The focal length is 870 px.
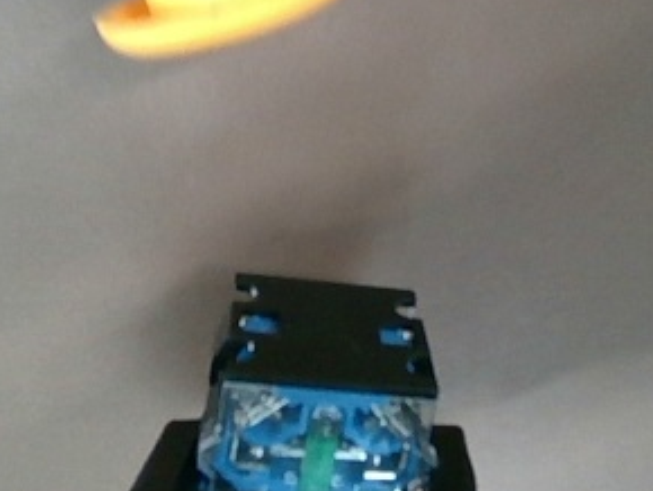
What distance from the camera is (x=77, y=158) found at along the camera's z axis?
0.525 ft

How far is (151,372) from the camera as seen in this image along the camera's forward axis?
0.186 meters

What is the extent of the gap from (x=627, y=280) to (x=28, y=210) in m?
0.119

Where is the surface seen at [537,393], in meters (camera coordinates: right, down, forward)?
(0.046, 0.032, 0.193)

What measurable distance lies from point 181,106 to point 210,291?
40mm

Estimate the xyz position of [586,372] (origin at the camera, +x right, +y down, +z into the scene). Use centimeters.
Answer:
(5.7, 2.7, 19.0)

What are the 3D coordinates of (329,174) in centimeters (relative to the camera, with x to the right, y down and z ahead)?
(0.1, -1.4, 16.3)

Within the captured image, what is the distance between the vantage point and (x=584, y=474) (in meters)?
0.206

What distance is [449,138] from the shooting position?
160mm

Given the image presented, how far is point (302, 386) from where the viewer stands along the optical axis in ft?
0.435

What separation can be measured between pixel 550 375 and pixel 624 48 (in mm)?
74

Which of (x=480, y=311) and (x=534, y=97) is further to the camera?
(x=480, y=311)

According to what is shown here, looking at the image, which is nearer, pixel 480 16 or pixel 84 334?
pixel 480 16

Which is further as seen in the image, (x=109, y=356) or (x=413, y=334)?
(x=109, y=356)

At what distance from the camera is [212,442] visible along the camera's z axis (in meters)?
0.135

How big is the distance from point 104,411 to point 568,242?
0.338ft

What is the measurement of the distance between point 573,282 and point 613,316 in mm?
13

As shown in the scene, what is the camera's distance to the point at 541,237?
0.564 feet

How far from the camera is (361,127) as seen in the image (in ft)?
0.519

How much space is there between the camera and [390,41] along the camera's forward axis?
15.0 centimetres
